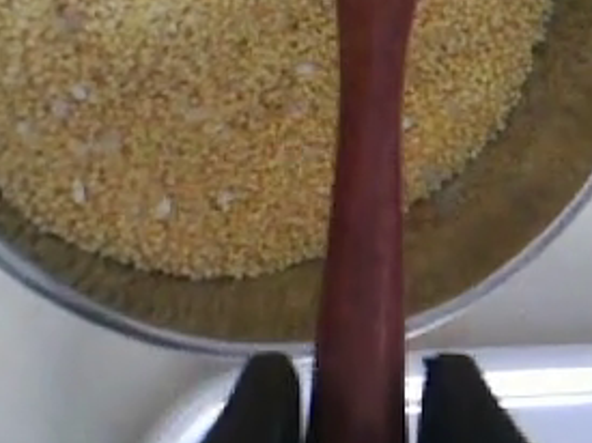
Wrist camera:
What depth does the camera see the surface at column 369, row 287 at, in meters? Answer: The distance between the lens and the surface at column 369, row 287 is 0.108 m.
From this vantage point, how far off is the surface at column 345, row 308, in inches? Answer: The depth of the surface at column 345, row 308 is 4.2 in.
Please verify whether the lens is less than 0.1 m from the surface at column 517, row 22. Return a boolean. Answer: False
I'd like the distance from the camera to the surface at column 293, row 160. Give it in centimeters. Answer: From the viewpoint of this photo, the surface at column 293, row 160 is 19.5 cm away.
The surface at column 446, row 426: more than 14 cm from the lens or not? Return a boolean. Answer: False
